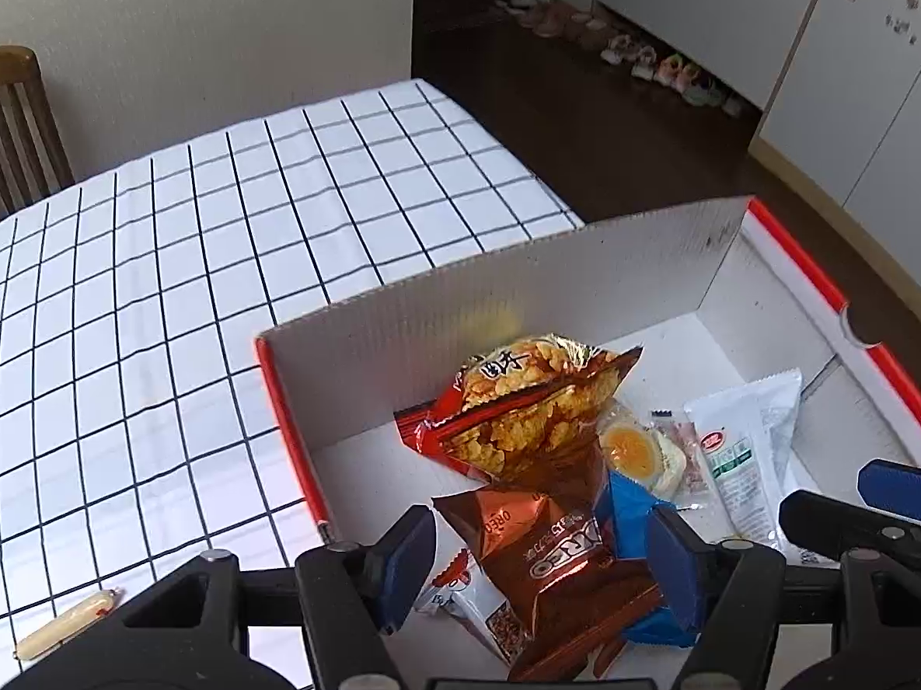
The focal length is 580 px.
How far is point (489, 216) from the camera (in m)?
0.41
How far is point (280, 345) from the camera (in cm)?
21.6
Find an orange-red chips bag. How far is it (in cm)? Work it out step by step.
Pixel: (518, 402)
Opposite edges: (497, 349), (553, 451)
Size in pixels = √((553 - 497)² + (451 - 349)²) = 116 px
Real size ≈ 5.2 cm
Depth = focal length × real size / size in pixels = 580 × 5.2 / 116 = 26.0 cm
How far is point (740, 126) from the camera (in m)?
1.93
